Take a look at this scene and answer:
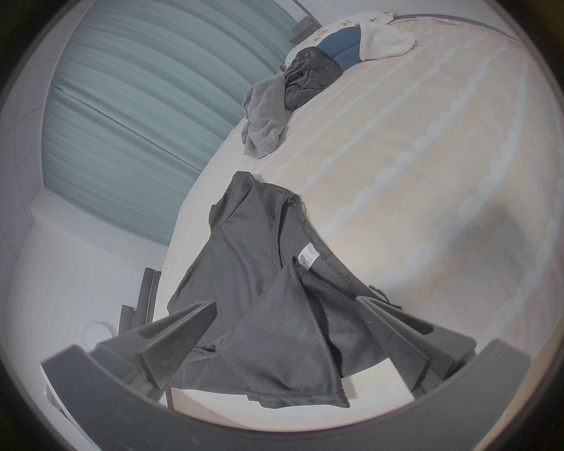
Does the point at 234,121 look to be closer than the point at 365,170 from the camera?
No

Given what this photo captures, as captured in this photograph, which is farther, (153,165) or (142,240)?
(142,240)

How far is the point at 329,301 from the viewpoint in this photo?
0.383ft

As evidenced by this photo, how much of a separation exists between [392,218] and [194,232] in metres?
0.63

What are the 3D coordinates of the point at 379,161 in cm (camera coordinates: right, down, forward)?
(10.6, -7.0, 14.0)

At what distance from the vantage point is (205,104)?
106.7cm

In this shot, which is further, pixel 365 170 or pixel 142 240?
pixel 142 240

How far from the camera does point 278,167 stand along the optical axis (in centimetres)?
27.8

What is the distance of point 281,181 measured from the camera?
0.25 metres

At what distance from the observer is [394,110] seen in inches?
5.63

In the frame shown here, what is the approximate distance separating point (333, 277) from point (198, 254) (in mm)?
412

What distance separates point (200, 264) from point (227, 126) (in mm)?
1430

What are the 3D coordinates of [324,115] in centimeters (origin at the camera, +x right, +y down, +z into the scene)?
(8.2, -21.0, 24.6)

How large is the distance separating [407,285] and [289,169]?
0.750 ft

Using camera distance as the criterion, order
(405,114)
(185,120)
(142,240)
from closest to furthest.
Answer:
(405,114)
(185,120)
(142,240)

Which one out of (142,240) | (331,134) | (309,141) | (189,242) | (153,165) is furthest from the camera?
(142,240)

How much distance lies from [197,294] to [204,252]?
106mm

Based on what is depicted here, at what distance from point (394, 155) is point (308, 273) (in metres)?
0.15

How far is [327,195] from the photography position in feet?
0.57

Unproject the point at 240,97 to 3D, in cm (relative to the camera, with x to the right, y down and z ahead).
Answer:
(-37.9, -116.9, 110.8)

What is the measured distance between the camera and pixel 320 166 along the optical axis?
0.20m

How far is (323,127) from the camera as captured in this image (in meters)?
0.23

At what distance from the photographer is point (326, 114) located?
9.53 inches
